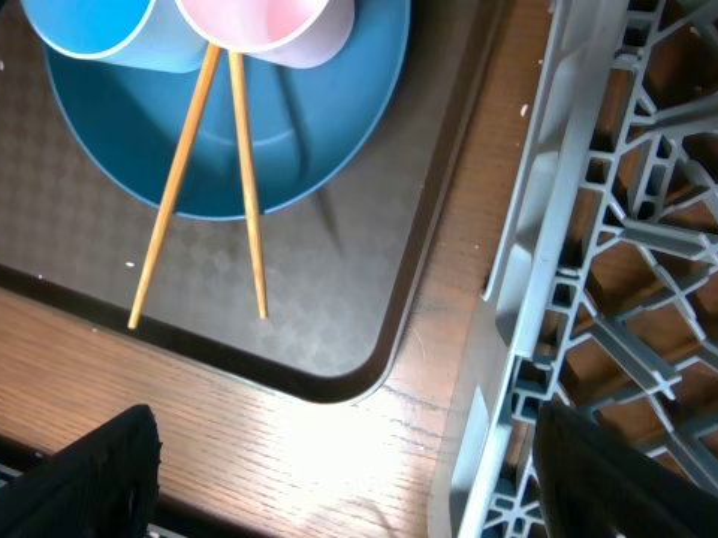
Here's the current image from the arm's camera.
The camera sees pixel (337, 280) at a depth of 12 in.
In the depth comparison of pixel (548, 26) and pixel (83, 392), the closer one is pixel (548, 26).
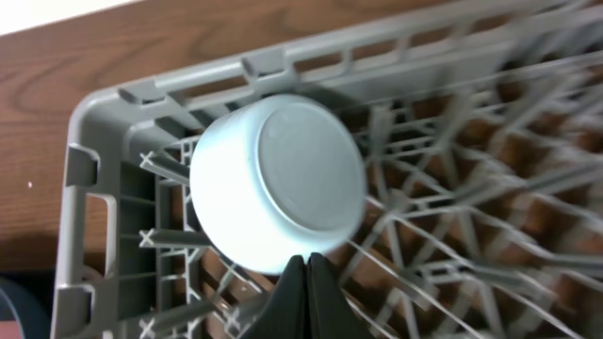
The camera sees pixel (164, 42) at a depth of 14 in.
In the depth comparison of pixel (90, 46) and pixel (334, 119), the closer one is pixel (334, 119).
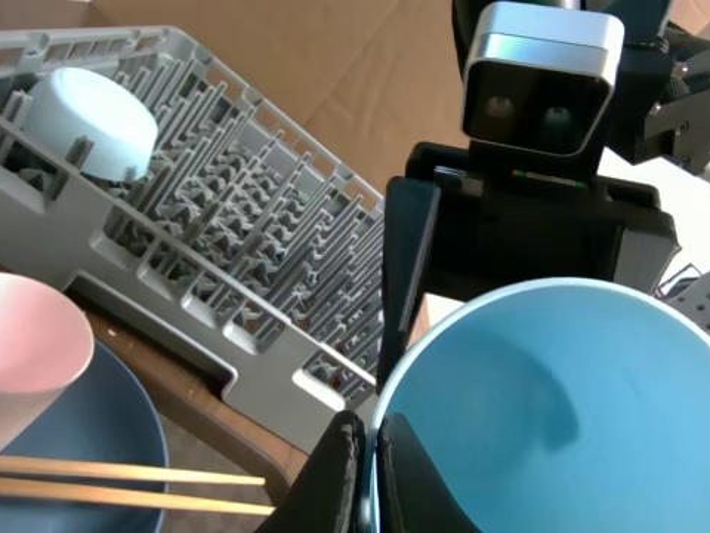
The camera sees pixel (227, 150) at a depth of 29 in.
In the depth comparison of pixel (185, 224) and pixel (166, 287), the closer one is pixel (166, 287).
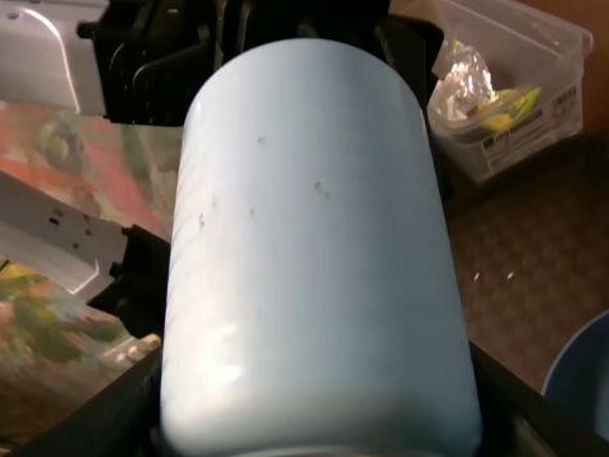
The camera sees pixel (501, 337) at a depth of 13 in.
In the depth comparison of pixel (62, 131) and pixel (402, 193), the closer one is pixel (402, 193).
